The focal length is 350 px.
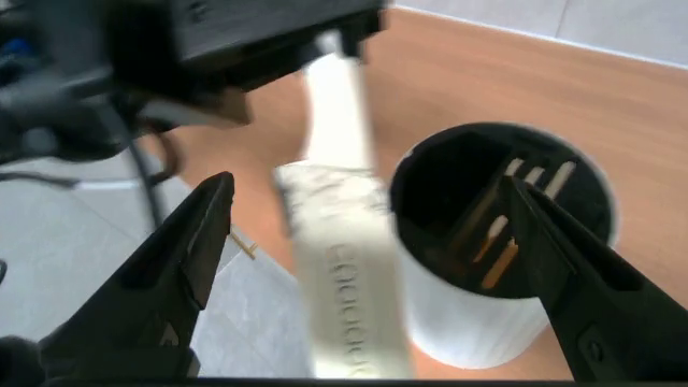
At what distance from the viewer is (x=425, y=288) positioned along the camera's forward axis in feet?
0.76

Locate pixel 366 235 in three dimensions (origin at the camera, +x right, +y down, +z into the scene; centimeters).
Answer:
(0.9, 1.6, 13.4)

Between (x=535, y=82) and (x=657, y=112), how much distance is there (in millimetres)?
173

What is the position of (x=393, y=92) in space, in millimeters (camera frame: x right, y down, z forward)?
(97, -189, 666)

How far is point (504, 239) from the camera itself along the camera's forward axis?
0.22 meters

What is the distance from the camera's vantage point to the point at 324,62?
0.14 metres

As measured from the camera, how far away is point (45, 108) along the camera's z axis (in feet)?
0.54

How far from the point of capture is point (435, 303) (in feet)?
0.77

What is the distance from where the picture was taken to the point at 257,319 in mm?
1330

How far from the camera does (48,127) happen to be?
0.17m

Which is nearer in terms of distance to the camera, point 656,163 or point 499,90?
point 656,163

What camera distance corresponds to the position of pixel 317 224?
0.447 ft

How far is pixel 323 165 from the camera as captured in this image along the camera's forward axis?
0.455 feet

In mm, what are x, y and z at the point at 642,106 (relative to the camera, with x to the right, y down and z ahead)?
(447, -128, 519)

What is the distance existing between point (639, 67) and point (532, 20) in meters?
0.18

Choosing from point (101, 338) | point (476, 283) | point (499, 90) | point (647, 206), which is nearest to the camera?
point (101, 338)

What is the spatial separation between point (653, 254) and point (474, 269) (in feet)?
1.04

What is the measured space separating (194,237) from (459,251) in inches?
7.03

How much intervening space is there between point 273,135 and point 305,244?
1.826 feet

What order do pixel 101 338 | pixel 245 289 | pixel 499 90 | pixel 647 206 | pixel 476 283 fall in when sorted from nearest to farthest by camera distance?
pixel 101 338 < pixel 476 283 < pixel 647 206 < pixel 499 90 < pixel 245 289

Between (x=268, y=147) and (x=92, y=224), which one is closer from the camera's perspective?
(x=268, y=147)

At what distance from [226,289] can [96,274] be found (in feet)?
1.59

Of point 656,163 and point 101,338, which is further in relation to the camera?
point 656,163
